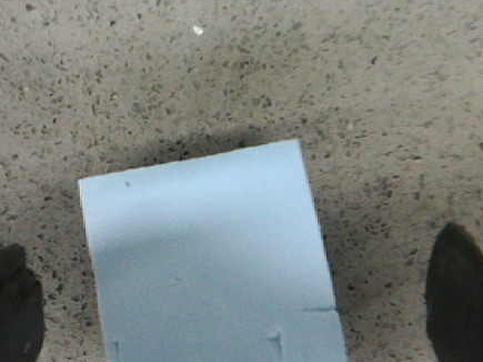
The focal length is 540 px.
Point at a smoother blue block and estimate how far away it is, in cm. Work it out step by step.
Position in the image: (218, 300)
Endpoints: (99, 301), (324, 256)
Size in the image = √((324 − 99)² + (301 − 256)²) = 229 px
Physical size ≈ 5.8 cm
Depth = focal length × physical size / size in the image = 540 × 5.8 / 229 = 13.7 cm
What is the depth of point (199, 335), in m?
0.135
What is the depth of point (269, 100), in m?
0.208
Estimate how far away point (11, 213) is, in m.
0.193
